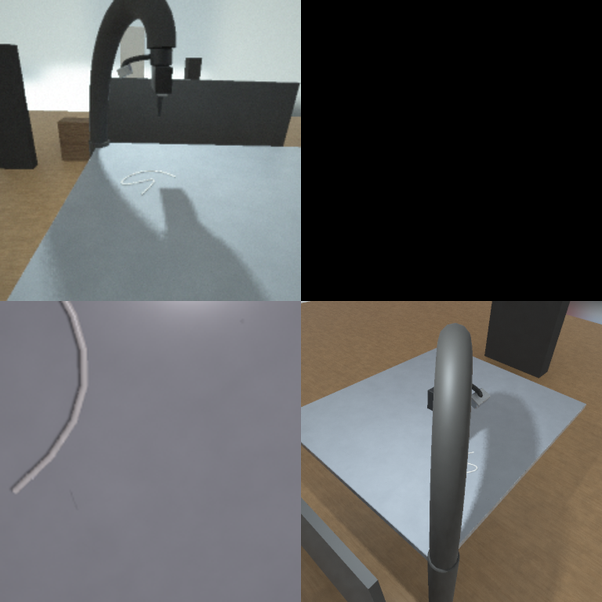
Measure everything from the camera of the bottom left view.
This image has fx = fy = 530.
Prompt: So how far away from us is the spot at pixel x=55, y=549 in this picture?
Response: 35.7 cm

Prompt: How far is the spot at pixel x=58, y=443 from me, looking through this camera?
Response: 32.3 cm

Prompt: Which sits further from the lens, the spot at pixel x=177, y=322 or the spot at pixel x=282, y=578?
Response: the spot at pixel x=282, y=578

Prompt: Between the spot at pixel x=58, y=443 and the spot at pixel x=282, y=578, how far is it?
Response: 19.5 cm

